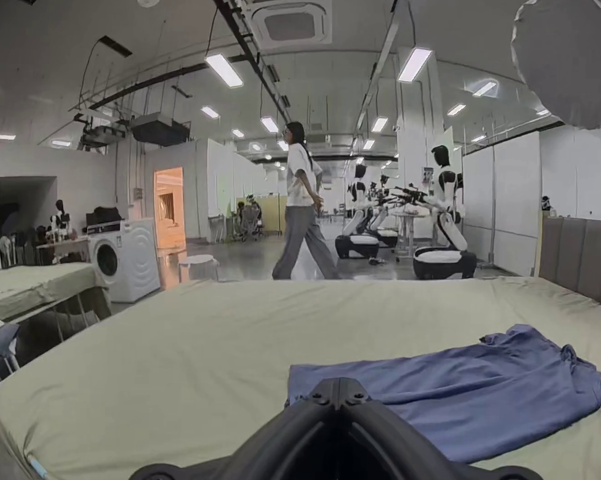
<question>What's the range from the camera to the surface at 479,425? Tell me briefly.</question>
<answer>Depth: 25 centimetres.</answer>
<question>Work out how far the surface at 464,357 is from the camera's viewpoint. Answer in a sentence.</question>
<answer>That's 45 centimetres.</answer>
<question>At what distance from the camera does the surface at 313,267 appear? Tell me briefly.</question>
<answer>Looks like 404 centimetres.</answer>
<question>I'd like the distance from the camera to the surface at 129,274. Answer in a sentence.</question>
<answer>I'd estimate 233 centimetres.</answer>
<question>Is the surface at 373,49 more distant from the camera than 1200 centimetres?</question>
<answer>No.</answer>
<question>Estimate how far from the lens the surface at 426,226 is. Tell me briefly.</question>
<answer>About 508 centimetres from the camera.</answer>
